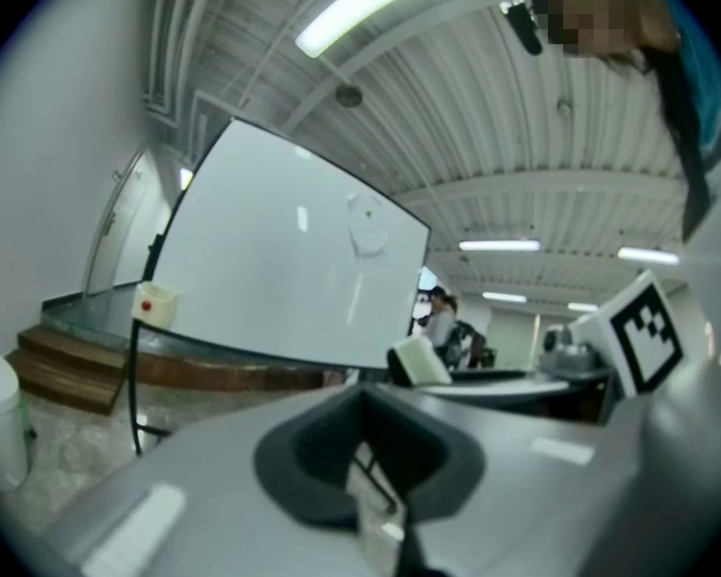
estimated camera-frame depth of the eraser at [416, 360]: 0.14 m
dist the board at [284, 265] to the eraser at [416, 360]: 0.68 m
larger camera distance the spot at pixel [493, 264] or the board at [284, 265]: the spot at pixel [493, 264]
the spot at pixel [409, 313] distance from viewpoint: 1.07 m
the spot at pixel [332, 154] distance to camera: 2.13 m
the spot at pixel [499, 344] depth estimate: 4.67 m
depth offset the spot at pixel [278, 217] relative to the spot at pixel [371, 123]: -0.88 m
